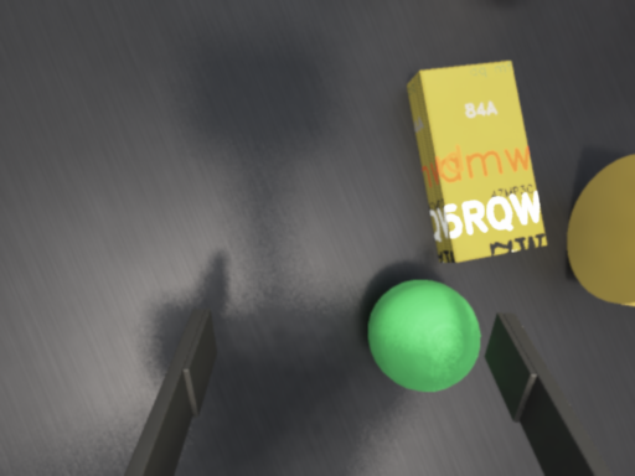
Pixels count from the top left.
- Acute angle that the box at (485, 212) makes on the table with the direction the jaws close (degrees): 79°
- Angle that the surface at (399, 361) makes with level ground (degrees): 50°
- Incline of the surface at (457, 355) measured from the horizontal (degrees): 16°
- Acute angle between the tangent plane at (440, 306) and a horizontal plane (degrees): 37°
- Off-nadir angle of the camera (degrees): 10°
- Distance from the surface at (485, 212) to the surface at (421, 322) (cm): 6 cm
